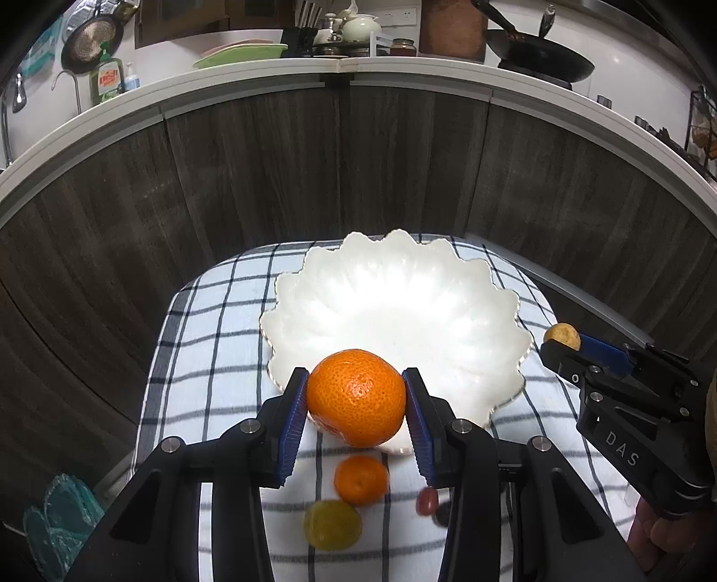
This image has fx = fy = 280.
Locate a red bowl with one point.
This image doesn't seem to have a red bowl in it.

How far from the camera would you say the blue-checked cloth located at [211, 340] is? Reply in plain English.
In camera coordinates, the blue-checked cloth located at [211, 340] has a depth of 32.1cm.

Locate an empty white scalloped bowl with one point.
[395, 309]

